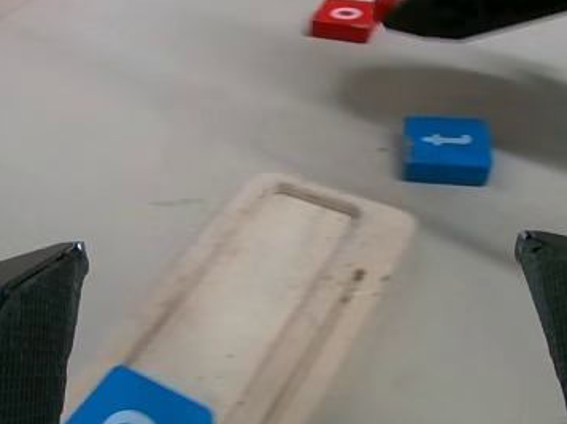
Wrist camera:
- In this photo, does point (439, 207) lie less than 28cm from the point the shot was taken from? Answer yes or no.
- Yes
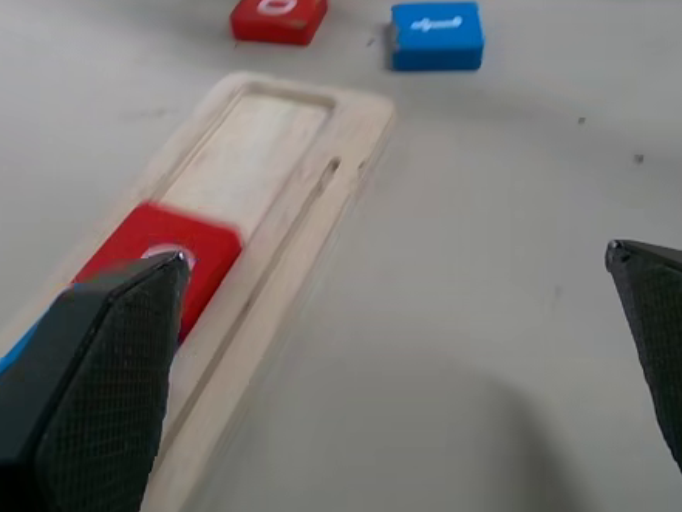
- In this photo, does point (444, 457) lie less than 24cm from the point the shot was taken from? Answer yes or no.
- Yes
